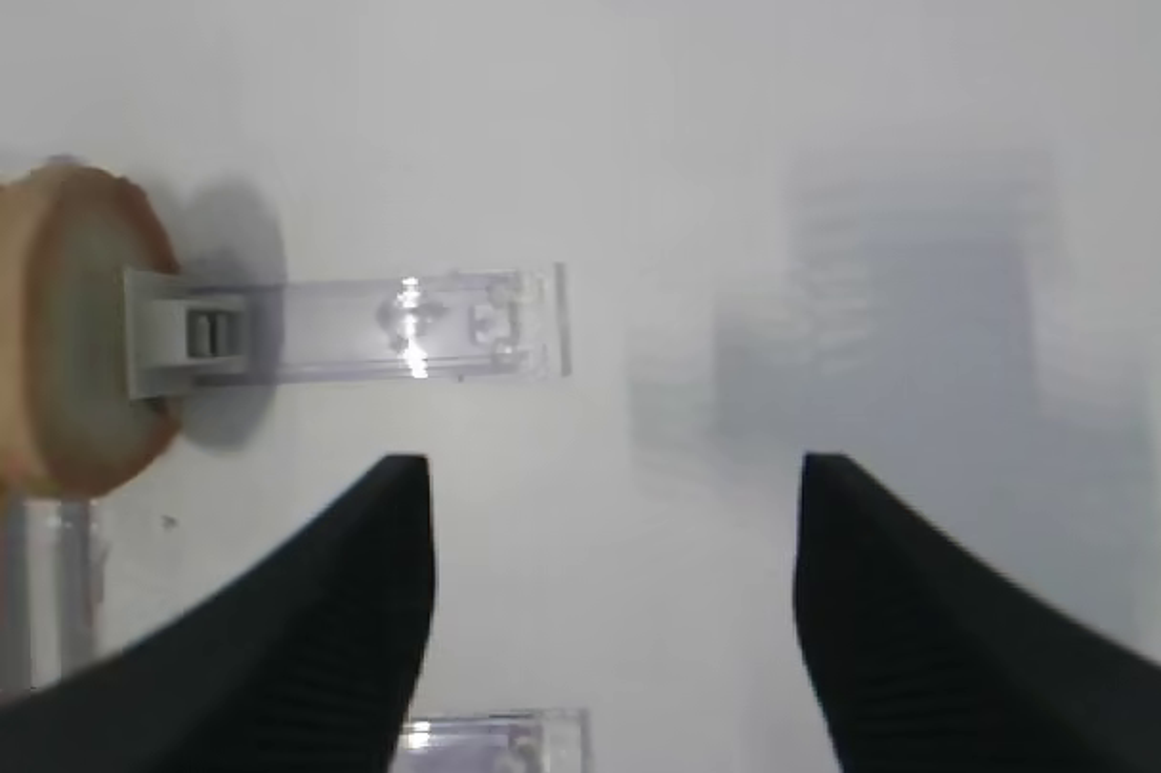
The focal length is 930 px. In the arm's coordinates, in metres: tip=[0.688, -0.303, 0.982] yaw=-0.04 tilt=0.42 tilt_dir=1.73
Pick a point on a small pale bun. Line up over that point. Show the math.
Small pale bun: at (79, 224)
Spot straight below the gripper: (659, 415)
Offset right in the image ~ -0.149 m
Offset up in the image ~ 0.054 m
Image right, in the arm's axes = (cos(yaw), sin(yaw)) = (cos(-0.04), sin(-0.04)) = (0.999, -0.040)
Image up, in the arm's axes = (-sin(yaw), cos(yaw)) = (0.040, 0.999)
Move = offset right * image right + offset up * image up = -0.149 * (0.999, -0.040) + 0.054 * (0.040, 0.999) = (-0.147, 0.060) m
Target = tip + move = (0.688, -0.303) + (-0.147, 0.060) = (0.541, -0.243) m
Length of the move = sqrt((-0.147)**2 + 0.060**2) = 0.159 m
Lined up already (within 0.02 m)? 0.159 >= 0.02, so no
